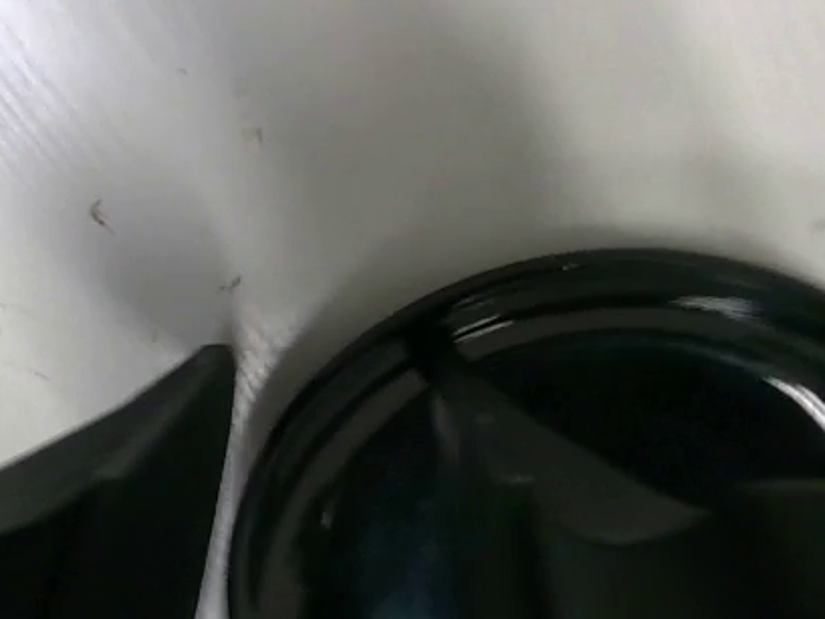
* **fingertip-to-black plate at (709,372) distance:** 0.072 metres
